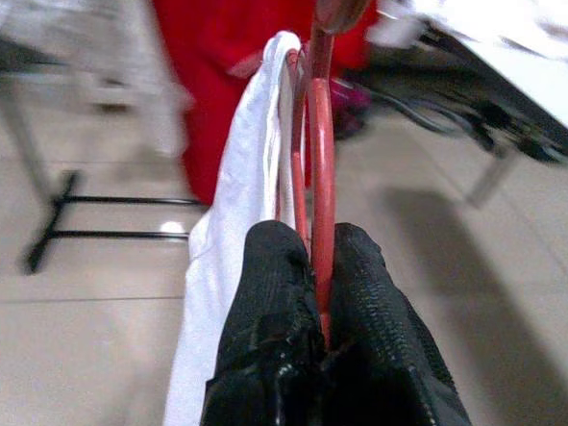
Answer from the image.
[request] Which of these is closer to the viewer: point (535,68) or point (288,86)?
A. point (535,68)
B. point (288,86)
[reply] B. point (288,86)
[request] Tell me: point (29,297) or point (564,45), which is nearer the camera?
A. point (29,297)
B. point (564,45)
[reply] B. point (564,45)
[request] which of point (190,95) and point (338,289) does the camera see from farther away
A. point (190,95)
B. point (338,289)
[reply] A. point (190,95)
[request] For the log: distance between point (535,68) and point (81,334)?
A. 33 centimetres
B. 93 centimetres
C. 55 centimetres
D. 20 centimetres
[reply] B. 93 centimetres
[request] What is the distance between point (338,289) and point (564,45), measured point to point?
A. 28 centimetres
B. 115 centimetres
C. 57 centimetres
[reply] C. 57 centimetres
[request] What distance is there between point (29,297) and point (288,86)?
A. 62 centimetres
B. 148 centimetres
C. 96 centimetres
D. 228 centimetres
[reply] C. 96 centimetres
